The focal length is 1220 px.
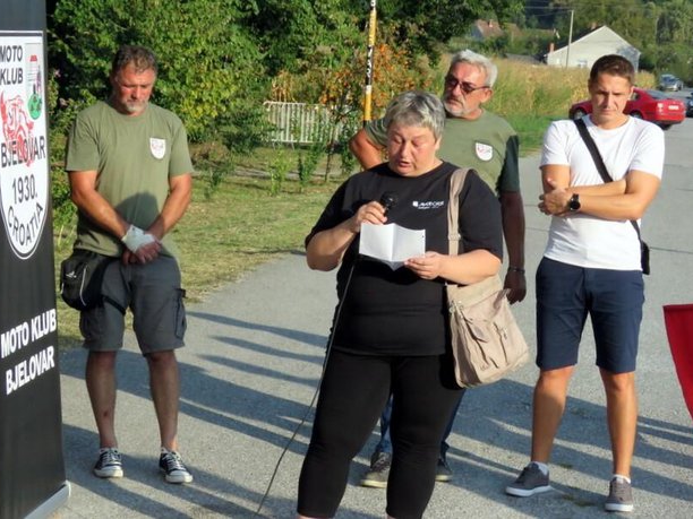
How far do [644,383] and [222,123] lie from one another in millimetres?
10179

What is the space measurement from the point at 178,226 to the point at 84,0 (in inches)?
110

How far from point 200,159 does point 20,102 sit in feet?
44.7

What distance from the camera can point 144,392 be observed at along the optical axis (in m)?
6.98

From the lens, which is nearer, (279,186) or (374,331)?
(374,331)

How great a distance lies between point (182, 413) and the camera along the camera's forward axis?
6655 millimetres

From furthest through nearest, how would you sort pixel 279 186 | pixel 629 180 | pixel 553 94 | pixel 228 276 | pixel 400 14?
1. pixel 553 94
2. pixel 400 14
3. pixel 279 186
4. pixel 228 276
5. pixel 629 180

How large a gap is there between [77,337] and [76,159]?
3011 millimetres

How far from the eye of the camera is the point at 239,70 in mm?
15862

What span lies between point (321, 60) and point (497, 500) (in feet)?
50.8

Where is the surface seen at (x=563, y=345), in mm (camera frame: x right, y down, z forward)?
(963, 382, 5411)

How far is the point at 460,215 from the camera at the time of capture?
14.0ft

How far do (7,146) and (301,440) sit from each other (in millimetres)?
2638

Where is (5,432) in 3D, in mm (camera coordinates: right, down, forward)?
(-1210, 614, 4333)

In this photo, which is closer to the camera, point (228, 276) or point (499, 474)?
point (499, 474)

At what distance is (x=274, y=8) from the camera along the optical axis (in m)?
18.8

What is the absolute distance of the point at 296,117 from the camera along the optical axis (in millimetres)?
23148

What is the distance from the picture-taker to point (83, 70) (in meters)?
14.3

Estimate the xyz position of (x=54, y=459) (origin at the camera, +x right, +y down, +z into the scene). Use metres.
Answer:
(-1.15, 0.79, 4.82)

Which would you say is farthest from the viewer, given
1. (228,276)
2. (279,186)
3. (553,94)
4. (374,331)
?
(553,94)

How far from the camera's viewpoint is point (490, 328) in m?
4.34

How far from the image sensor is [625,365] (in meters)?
5.33

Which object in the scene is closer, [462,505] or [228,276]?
[462,505]
